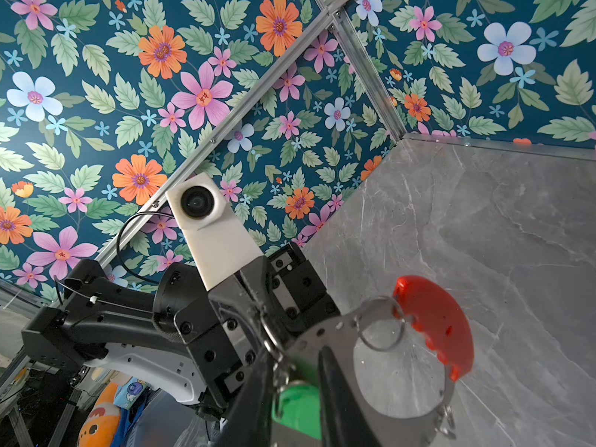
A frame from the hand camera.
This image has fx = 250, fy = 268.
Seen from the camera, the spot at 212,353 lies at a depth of 17.5cm.
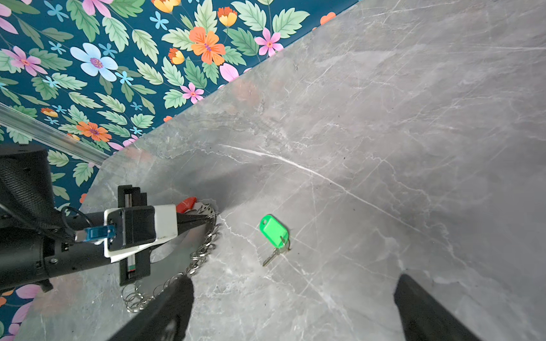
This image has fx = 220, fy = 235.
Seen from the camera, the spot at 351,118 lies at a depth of 26.4cm.
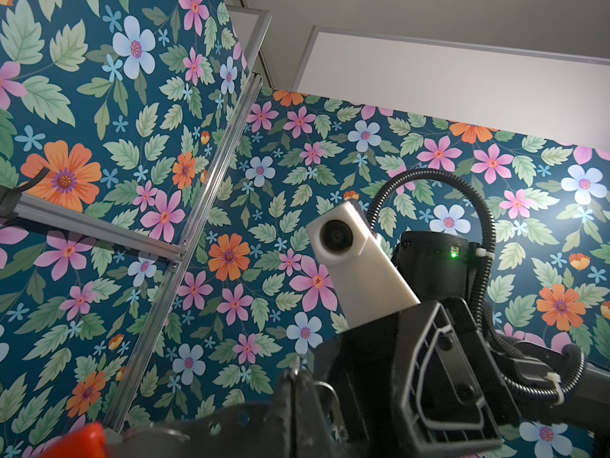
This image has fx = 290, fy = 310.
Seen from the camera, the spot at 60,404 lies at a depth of 54.6cm.
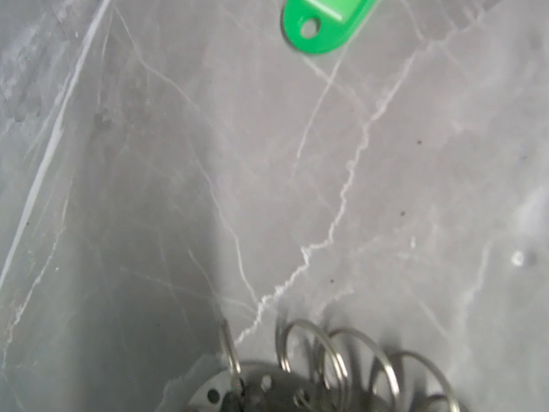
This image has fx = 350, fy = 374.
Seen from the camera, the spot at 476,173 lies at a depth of 8.7cm.
